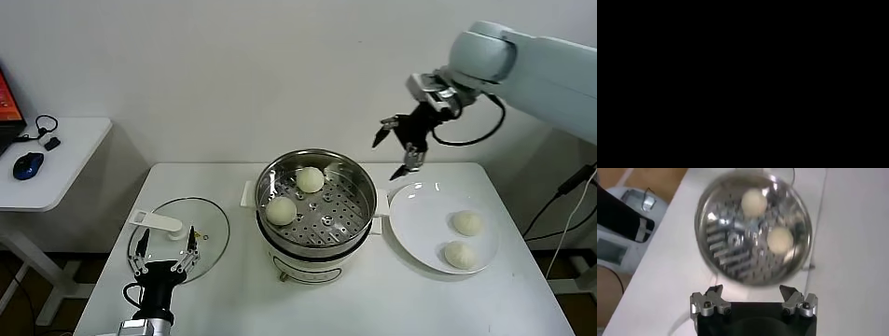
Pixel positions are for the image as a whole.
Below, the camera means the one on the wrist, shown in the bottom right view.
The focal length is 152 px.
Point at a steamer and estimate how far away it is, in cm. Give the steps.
Position in the image: (711, 243)
Endpoints: (695, 231), (811, 223)
Span in pixels = √((811 - 695)² + (231 - 223)²) = 116 px
Physical span ≈ 28.6 cm
Depth = focal length × physical span / span in pixels = 152 × 28.6 / 116 = 37.5 cm
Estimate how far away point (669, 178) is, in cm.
130.4
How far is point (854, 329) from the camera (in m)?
0.587
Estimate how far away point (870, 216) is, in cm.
74.6
